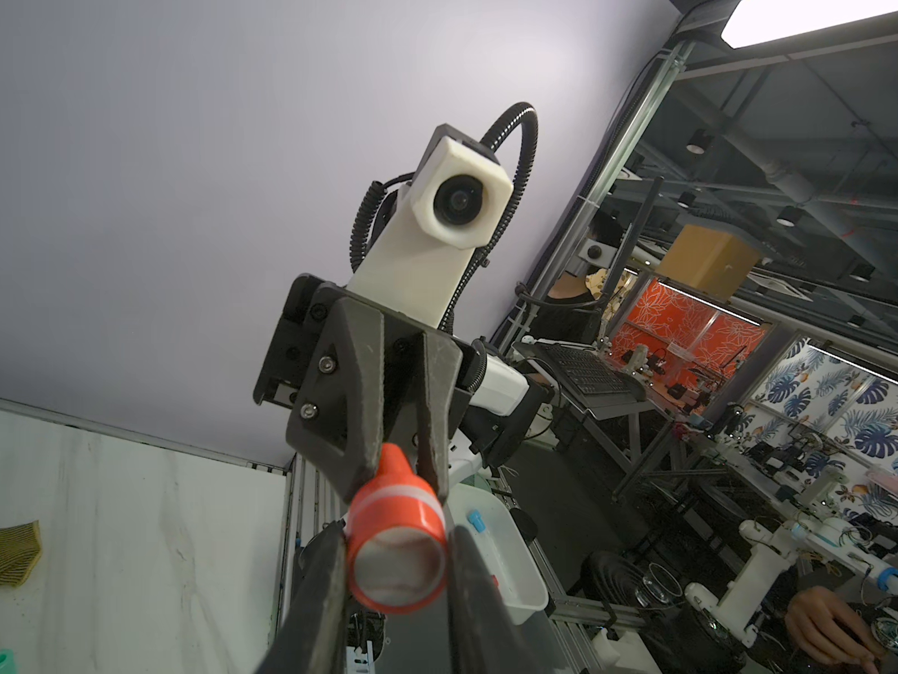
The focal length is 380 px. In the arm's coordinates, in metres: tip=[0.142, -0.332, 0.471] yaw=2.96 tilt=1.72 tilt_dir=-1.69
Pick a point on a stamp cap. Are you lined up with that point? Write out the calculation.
Stamp cap: pixel (398, 527)
Spot straight below the gripper: (401, 548)
Error right in the image ~ -0.006 m
Error up in the image ~ -0.008 m (measured parallel to the ground, though from here the point appears above the landing spot)
Image right, in the arm's axes = (cos(yaw), sin(yaw)) = (cos(2.96), sin(2.96)) = (-0.984, 0.181)
Image up, in the arm's axes = (-sin(yaw), cos(yaw)) = (-0.181, -0.984)
Move = error right * image right + error up * image up = -0.006 * (-0.984, 0.181) + (-0.008) * (-0.181, -0.984) = (0.007, 0.007) m
Goal = tip + move = (0.142, -0.332) + (0.007, 0.007) = (0.149, -0.325) m
Distance to move = sqrt(0.007**2 + 0.007**2) = 0.010 m
Lined up (within 0.02 m)? 0.010 < 0.02, so yes
